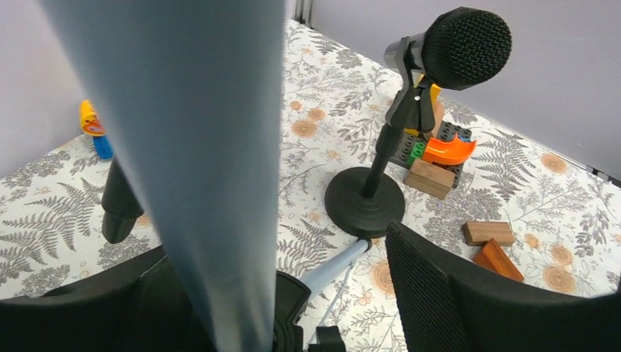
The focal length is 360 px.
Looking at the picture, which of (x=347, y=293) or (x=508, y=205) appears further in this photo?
(x=508, y=205)

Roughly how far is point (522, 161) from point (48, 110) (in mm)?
703

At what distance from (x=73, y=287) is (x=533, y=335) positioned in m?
0.09

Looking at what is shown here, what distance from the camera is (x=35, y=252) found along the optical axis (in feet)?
1.31

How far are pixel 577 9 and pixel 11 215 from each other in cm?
82.2

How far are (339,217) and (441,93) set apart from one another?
372 millimetres

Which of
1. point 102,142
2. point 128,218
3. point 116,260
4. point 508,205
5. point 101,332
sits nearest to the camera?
point 101,332

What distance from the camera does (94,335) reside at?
0.06 metres

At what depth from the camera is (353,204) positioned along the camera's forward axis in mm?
467

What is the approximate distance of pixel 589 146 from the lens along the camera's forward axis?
0.62 meters

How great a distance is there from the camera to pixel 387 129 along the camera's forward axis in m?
0.36

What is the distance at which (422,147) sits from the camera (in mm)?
523

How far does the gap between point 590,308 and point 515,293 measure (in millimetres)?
29

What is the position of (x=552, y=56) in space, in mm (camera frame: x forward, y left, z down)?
(576, -394, -194)

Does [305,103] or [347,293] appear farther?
[305,103]

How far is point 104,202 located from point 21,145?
0.31 metres

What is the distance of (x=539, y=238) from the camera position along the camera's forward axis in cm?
48.4

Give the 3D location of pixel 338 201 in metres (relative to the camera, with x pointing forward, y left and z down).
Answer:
(0.469, -0.037, 0.034)

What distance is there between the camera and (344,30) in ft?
2.56

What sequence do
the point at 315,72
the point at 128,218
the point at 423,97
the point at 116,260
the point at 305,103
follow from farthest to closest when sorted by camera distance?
the point at 315,72
the point at 305,103
the point at 116,260
the point at 423,97
the point at 128,218

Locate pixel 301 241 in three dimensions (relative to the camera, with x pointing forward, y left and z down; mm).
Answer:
(445, 11, 82)

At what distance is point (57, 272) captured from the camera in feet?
1.28
